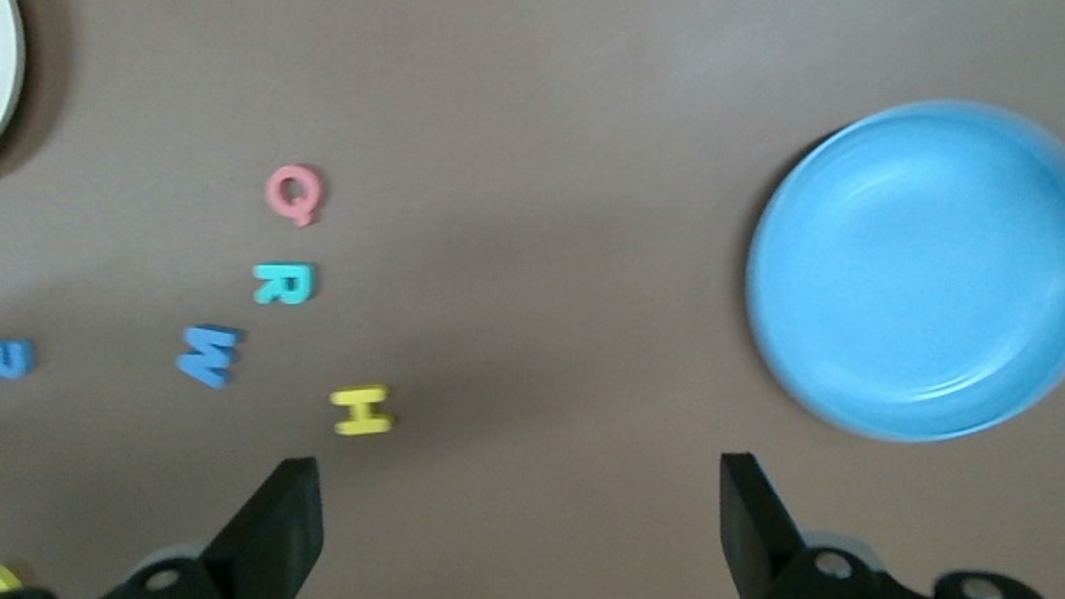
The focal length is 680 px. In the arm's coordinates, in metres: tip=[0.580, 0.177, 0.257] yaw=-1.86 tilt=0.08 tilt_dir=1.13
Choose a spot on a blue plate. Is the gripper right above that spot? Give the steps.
Blue plate: at (928, 271)
Going straight down, the gripper lands at: (577, 270)
Error right in the image ≈ 0.209 m
Error up in the image ≈ 0.000 m
Image right, in the arm's axes = (cos(yaw), sin(yaw)) = (cos(-1.86), sin(-1.86)) = (-0.285, -0.958)
Image up, in the arm's axes = (-sin(yaw), cos(yaw)) = (0.958, -0.285)
Move = error right × image right + error up × image up = 0.209 × (-0.285, -0.958) + 0.000 × (0.958, -0.285) = (-0.060, -0.200) m
Target = tip + move = (0.580, 0.177) + (-0.060, -0.200) = (0.520, -0.023) m
Length of the move = √((-0.060)² + (-0.200)²) = 0.209 m
Lined up (within 0.02 m)? 0.209 ≥ 0.02, so no
